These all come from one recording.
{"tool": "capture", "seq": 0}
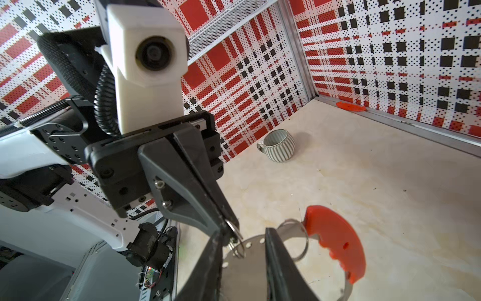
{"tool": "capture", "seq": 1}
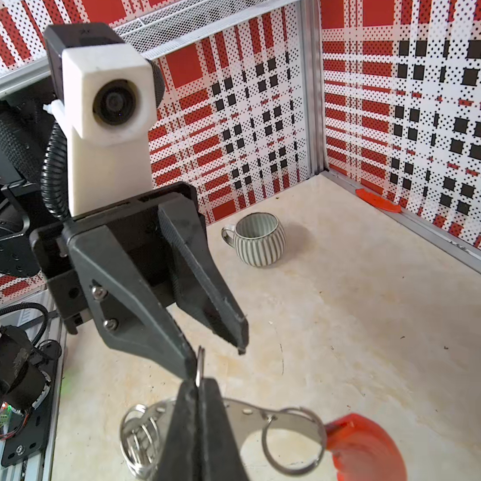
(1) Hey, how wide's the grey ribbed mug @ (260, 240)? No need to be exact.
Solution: Probably around 97 millimeters.
